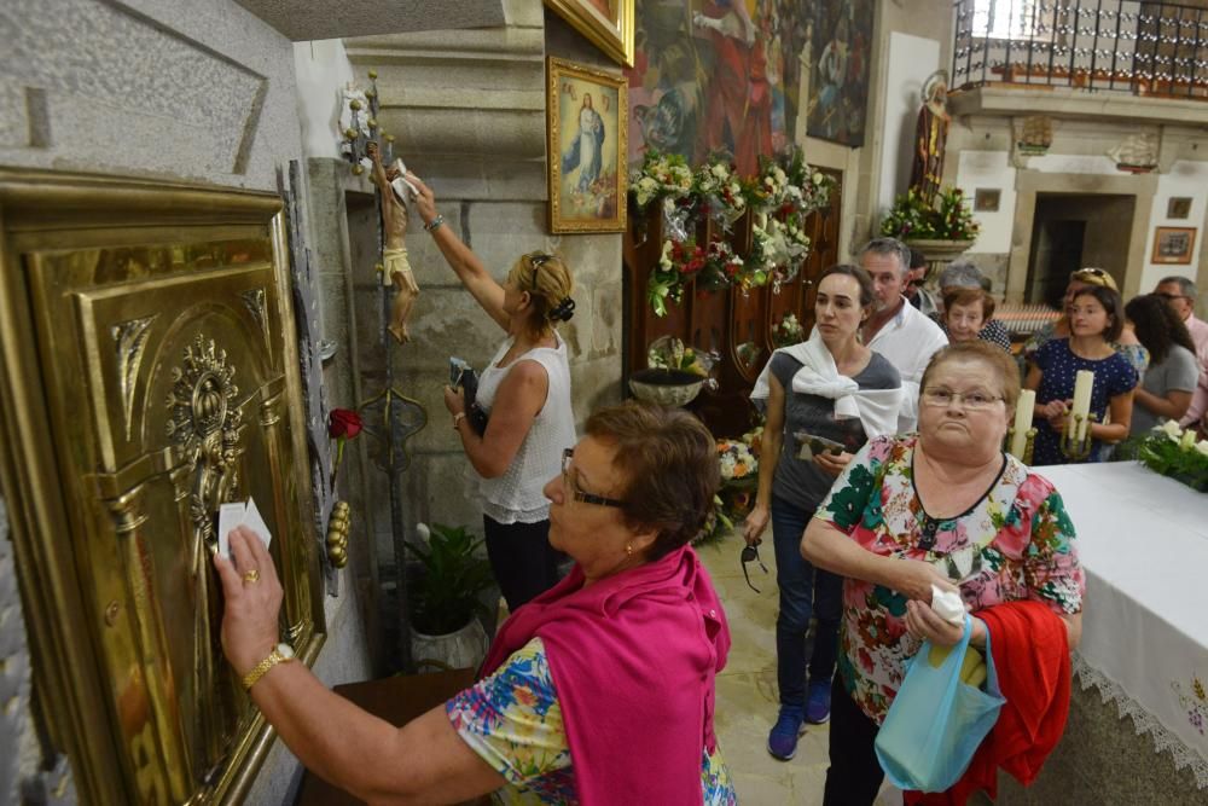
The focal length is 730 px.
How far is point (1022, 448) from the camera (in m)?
2.62
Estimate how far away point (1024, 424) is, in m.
2.50
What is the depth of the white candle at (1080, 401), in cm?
250.8
